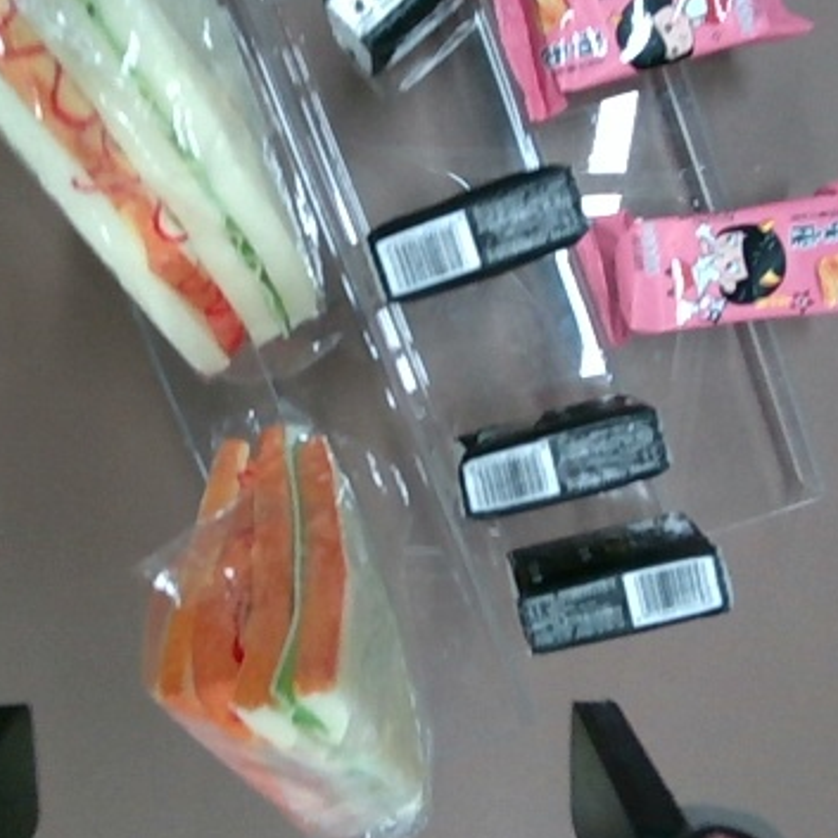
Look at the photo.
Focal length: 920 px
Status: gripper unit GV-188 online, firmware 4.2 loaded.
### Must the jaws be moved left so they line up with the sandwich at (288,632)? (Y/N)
Y.

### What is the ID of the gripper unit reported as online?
GV-188

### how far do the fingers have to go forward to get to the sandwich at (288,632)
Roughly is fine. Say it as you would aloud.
Seventy-six millimetres.

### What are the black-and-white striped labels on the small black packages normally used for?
They are barcodes, normally scanned to identify a product.

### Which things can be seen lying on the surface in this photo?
There are wrapped sandwiches, small black packages with barcodes, pink packets with cartoon characters, and clear plastic trays.

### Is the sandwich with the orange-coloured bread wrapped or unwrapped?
It is wrapped in clear plastic.

